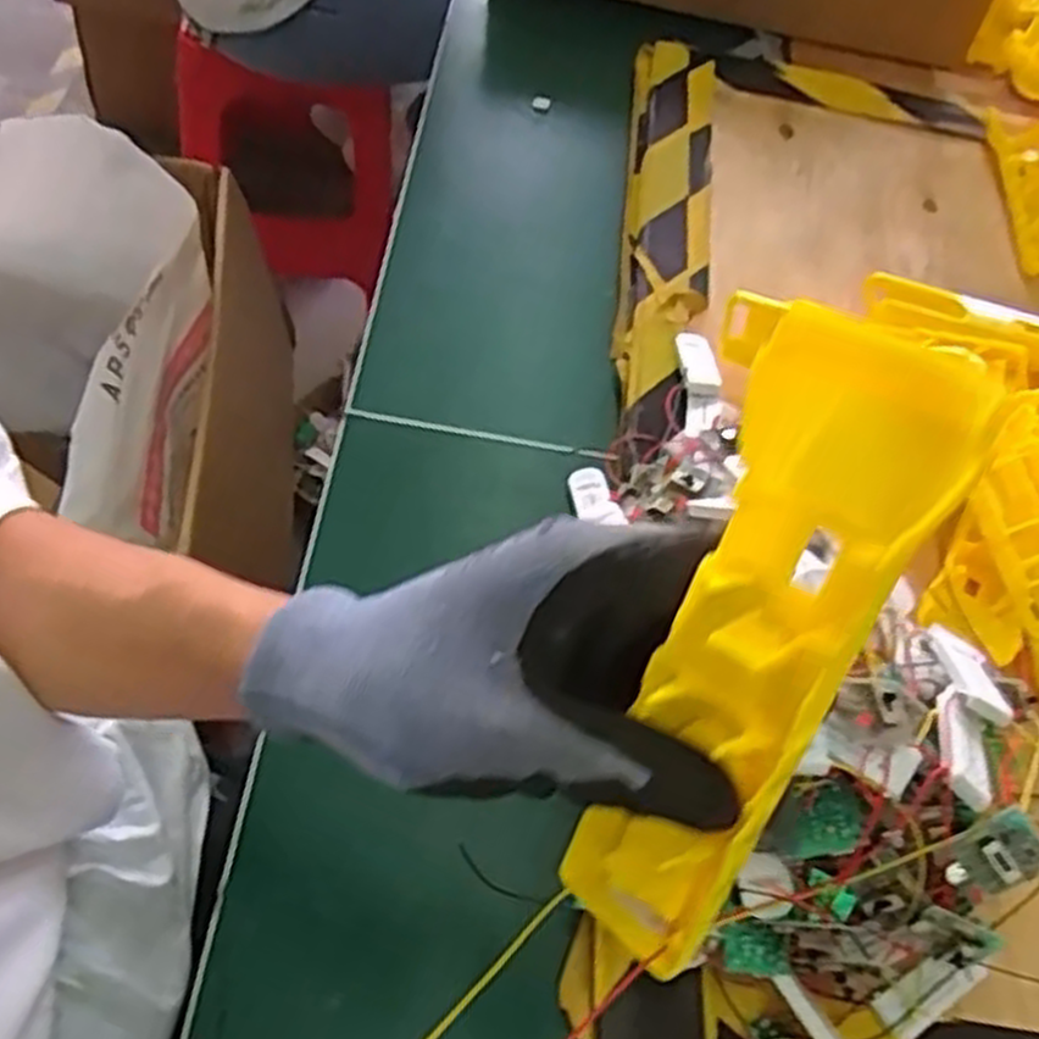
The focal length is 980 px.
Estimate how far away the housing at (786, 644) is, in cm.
22.6
